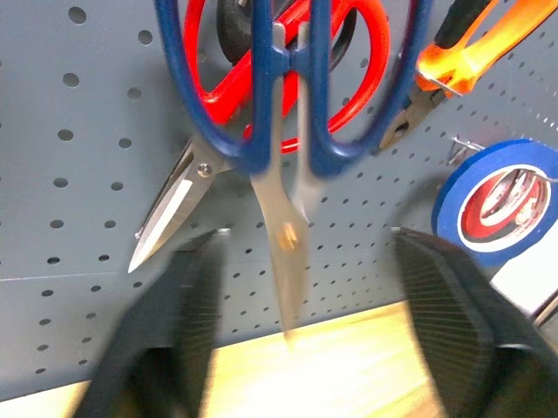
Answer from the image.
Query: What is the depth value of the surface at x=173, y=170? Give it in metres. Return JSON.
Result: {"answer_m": 0.173}
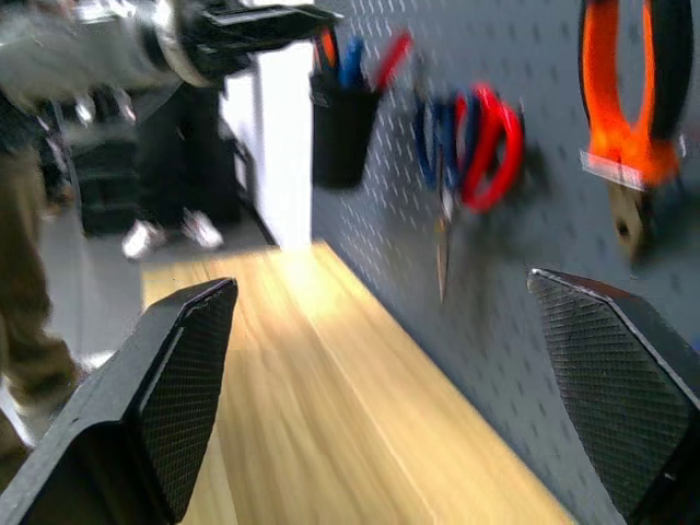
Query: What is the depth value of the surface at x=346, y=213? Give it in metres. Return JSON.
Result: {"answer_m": 0.673}
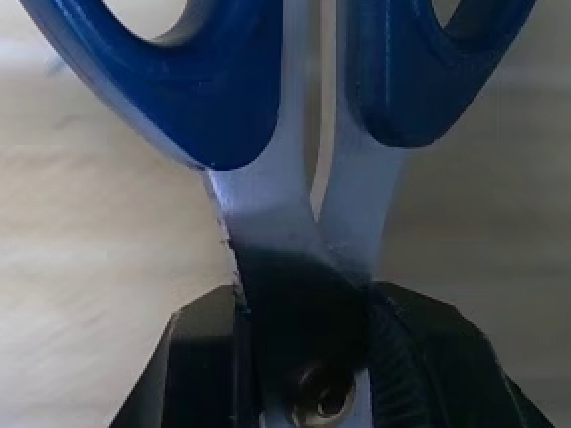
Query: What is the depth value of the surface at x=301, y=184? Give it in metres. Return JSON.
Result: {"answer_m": 0.089}
